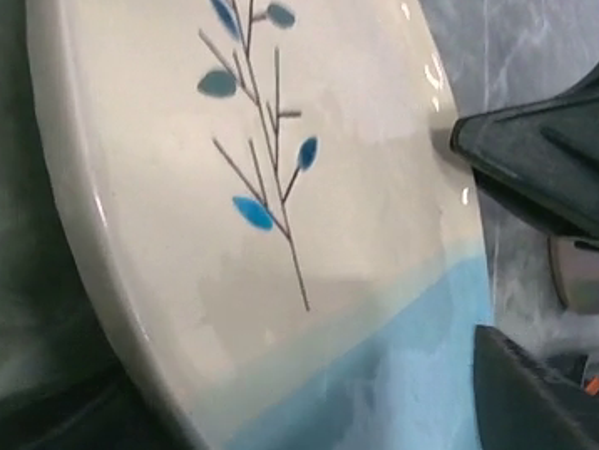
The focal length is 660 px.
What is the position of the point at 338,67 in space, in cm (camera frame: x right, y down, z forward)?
(1.3, -5.0, 21.3)

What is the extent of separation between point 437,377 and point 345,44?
0.122 meters

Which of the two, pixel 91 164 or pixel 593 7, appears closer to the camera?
pixel 91 164

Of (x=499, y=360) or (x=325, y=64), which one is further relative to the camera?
(x=325, y=64)

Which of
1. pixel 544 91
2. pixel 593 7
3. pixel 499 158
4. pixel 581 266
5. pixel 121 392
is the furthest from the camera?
pixel 593 7

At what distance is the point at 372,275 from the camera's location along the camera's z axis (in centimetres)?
21.5

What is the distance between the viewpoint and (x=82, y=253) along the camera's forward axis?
0.112 metres

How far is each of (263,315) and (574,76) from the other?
1.538 ft

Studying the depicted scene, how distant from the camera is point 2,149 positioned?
0.416ft

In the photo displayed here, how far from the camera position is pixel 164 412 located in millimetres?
118

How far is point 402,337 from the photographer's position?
22.2cm

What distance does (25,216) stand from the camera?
0.421 feet

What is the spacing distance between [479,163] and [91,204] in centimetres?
16.9

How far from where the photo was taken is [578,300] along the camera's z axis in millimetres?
396

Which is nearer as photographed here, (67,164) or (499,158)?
(67,164)

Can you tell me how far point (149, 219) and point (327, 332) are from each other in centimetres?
7.2

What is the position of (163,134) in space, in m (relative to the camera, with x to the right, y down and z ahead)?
(-0.029, -0.019, 0.144)

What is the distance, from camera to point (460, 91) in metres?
0.319

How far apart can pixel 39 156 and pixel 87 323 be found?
0.034 metres

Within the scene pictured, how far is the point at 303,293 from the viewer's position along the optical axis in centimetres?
18.2

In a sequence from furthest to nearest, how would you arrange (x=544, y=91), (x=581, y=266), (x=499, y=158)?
(x=544, y=91) > (x=581, y=266) > (x=499, y=158)

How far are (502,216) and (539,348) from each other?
8.8 cm

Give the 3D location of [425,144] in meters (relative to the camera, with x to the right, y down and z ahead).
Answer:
(0.051, -0.032, 0.261)
